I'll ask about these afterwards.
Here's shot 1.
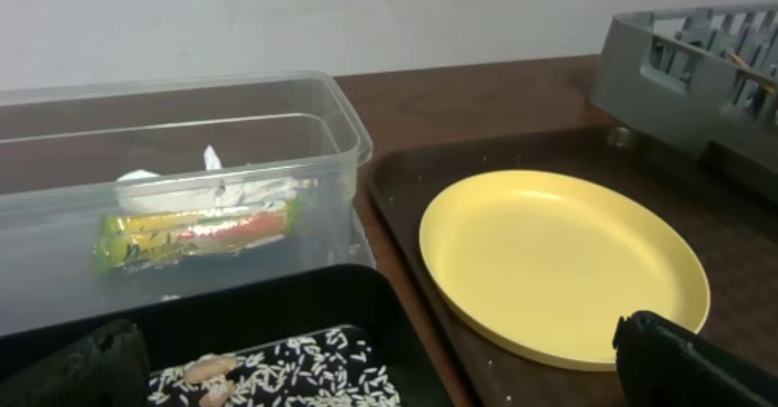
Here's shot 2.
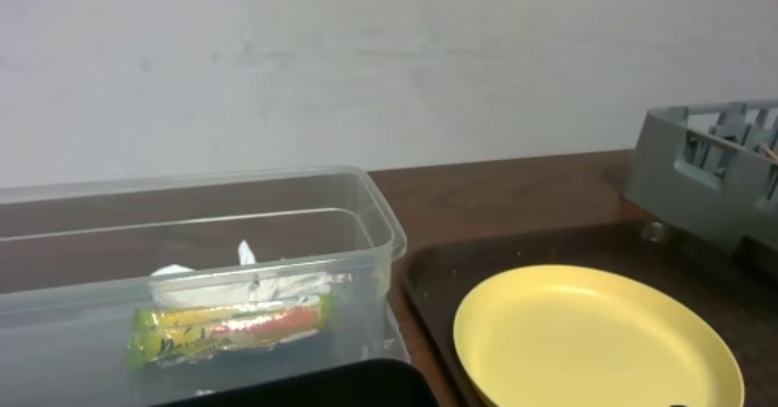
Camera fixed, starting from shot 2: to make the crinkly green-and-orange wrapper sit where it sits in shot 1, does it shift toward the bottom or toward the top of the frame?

Toward the top.

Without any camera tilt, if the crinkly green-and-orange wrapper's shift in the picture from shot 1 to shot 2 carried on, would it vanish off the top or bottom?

Bottom.

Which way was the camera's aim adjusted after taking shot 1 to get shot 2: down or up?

Up.

